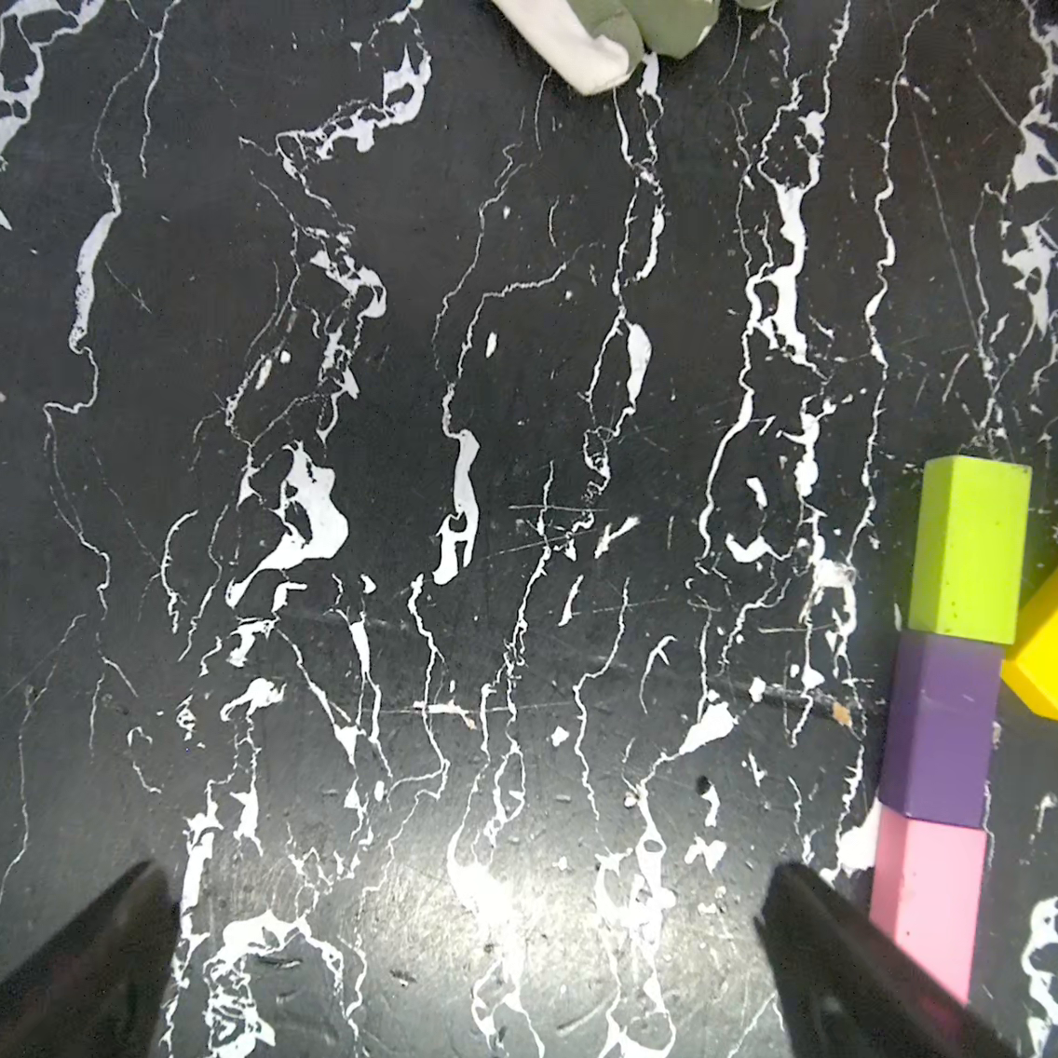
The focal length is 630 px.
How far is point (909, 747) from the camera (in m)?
0.22
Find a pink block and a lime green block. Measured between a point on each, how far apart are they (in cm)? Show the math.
Pink block: pixel (930, 855), depth ≈ 21.7 cm
Lime green block: pixel (974, 491), depth ≈ 22.1 cm
Offset across the image ≈ 12.1 cm
Depth offset = 22.1 - 21.7 = 0.4 cm
Straight-line distance = √(offset across the image² + depth offset²) = √(12.1² + 0.4²) = 12.1 cm
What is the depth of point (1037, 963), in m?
0.23
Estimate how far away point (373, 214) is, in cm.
22.8
